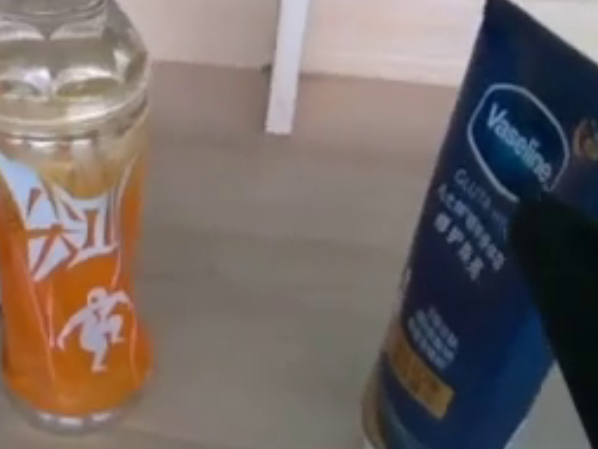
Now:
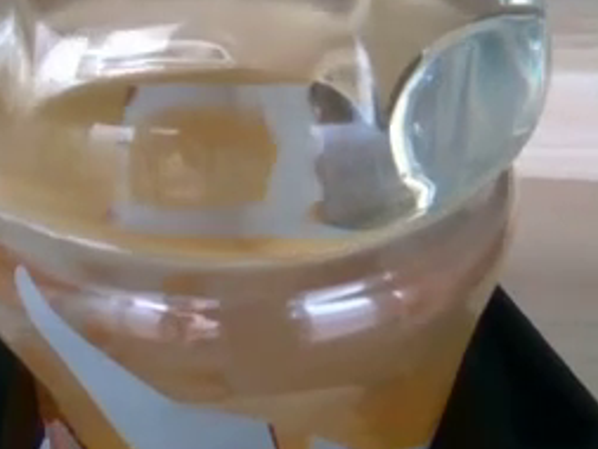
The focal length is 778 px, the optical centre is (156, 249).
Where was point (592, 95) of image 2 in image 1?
[466, 13]
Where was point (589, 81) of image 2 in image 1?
[464, 1]
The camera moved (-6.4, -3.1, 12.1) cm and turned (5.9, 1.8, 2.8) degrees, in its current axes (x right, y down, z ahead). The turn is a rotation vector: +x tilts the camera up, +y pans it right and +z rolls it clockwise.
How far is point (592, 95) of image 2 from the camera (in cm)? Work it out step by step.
Match in image 1: (466, 13)
Lens distortion: small
Without the rotation = (466, 13) rotated by (-5.9, -1.8, -2.8) degrees = (421, 87)
Parallax in x = 421 − 592 = -171 px
Pixels from centre = 421 − 156 = 265 px
Depth = (focal length × move right − pixels from centre × move ahead) ÷ parallax = (778 × (-6.4) − 265 × 12.1) ÷ (-171) = (-4979.2 − 3206.5) ÷ (-171) = -8185.7 ÷ (-171) = 47.9 cm
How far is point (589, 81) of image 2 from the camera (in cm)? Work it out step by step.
Match in image 1: (464, 1)
Lens distortion: small
Without the rotation = (464, 1) rotated by (-5.9, -1.8, -2.8) degrees = (418, 76)
Parallax in x = 418 − 589 = -171 px
Pixels from centre = 418 − 156 = 262 px
Depth = (focal length × move right − pixels from centre × move ahead) ÷ parallax = (778 × (-6.4) − 262 × 12.1) ÷ (-171) = (-4979.2 − 3170.2) ÷ (-171) = -8149.4 ÷ (-171) = 47.7 cm
